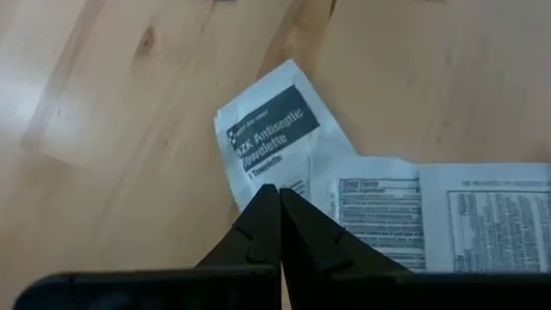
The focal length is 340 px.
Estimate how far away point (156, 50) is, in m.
0.16
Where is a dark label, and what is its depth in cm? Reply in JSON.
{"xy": [282, 120], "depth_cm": 13.5}
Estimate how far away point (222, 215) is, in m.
0.13
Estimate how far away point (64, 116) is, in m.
0.16
